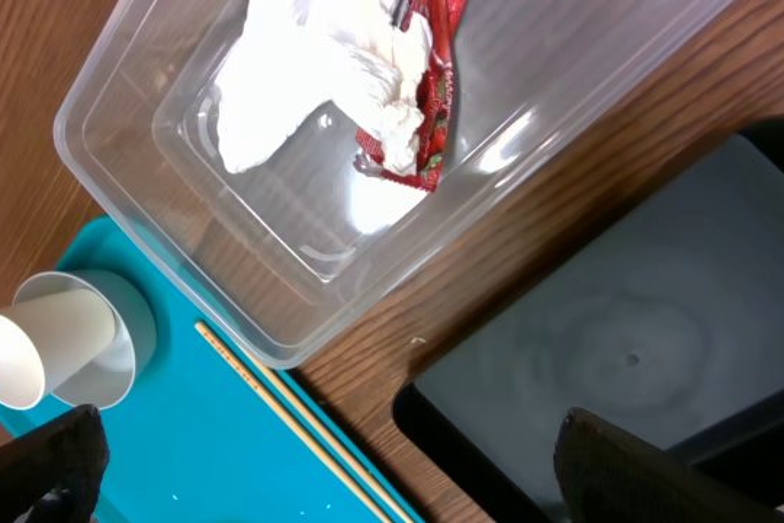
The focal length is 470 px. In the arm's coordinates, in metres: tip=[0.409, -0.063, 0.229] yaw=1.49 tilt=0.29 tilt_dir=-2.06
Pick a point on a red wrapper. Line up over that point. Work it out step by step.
Red wrapper: pixel (437, 93)
Going straight down, the gripper lands at: (423, 206)
Error right in the picture: about 0.006 m
Error up in the picture: about 0.069 m
Picture right, in the arm's axes = (cos(yaw), sin(yaw)) = (cos(1.49), sin(1.49)) = (0.081, 0.997)
Picture up, in the arm's axes = (-sin(yaw), cos(yaw)) = (-0.997, 0.081)
Move = error right * picture right + error up * picture up = 0.006 * (0.081, 0.997) + 0.069 * (-0.997, 0.081) = (-0.068, 0.012) m
New position = tip + move = (0.409, -0.063) + (-0.068, 0.012) = (0.341, -0.051) m
Distance to move = sqrt((-0.068)^2 + 0.012^2) = 0.069 m
Lined up before moving (within 0.02 m)? 0.069 >= 0.02, so no
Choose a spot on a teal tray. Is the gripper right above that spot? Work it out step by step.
Teal tray: pixel (211, 462)
Going straight down, the gripper lands at: (423, 206)
Error right in the picture: about -0.175 m
Error up in the picture: about -0.251 m
Picture right, in the arm's axes = (cos(yaw), sin(yaw)) = (cos(1.49), sin(1.49)) = (0.081, 0.997)
Picture up, in the arm's axes = (-sin(yaw), cos(yaw)) = (-0.997, 0.081)
Move = error right * picture right + error up * picture up = -0.175 * (0.081, 0.997) + (-0.251) * (-0.997, 0.081) = (0.236, -0.195) m
New position = tip + move = (0.409, -0.063) + (0.236, -0.195) = (0.645, -0.258) m
Distance to move = sqrt(0.236^2 + (-0.195)^2) = 0.306 m
Lined up (within 0.02 m)? 0.306 >= 0.02, so no
